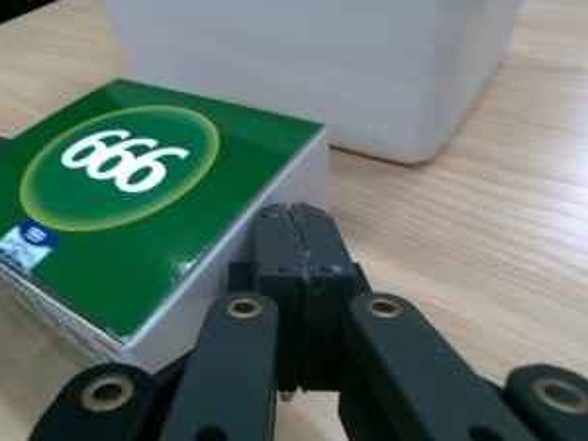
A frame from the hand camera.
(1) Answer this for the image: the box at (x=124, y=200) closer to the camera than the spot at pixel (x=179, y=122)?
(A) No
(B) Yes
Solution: B
